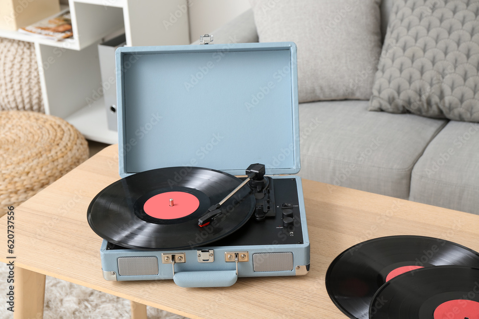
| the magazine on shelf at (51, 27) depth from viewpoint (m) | 2.472 |
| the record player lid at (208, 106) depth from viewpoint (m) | 1.505 |
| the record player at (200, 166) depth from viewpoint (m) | 1.517 |
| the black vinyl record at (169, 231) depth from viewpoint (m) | 1.274 |
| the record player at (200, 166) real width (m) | 0.378 |
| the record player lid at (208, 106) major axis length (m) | 0.385 |
